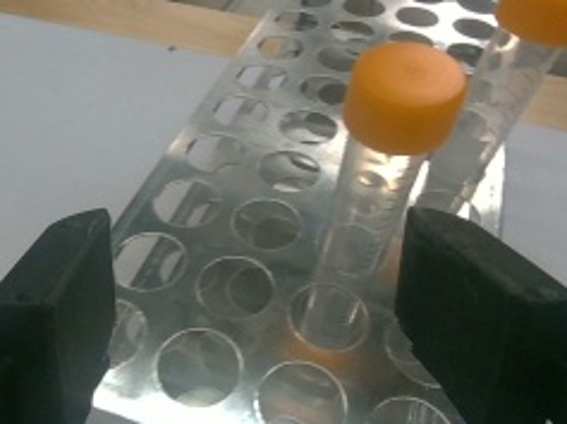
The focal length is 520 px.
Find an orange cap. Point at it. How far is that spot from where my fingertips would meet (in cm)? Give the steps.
Where the fingertips would meet: pixel (260, 291), depth ≈ 11.2 cm
Orange cap: pixel (407, 80), depth ≈ 9.1 cm
Ahead = object depth − fingertip depth = 9.1 − 11.2 = -2.1 cm
Right of the fingertips ≈ 2.4 cm
Down from the fingertips ≈ -3.9 cm
Distance = √(ahead² + right² + down²) = √((-2.1)² + 2.4² + (-3.9)²) = 5.0 cm
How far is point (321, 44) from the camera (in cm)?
20.5
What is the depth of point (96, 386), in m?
0.107
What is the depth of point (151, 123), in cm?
29.0
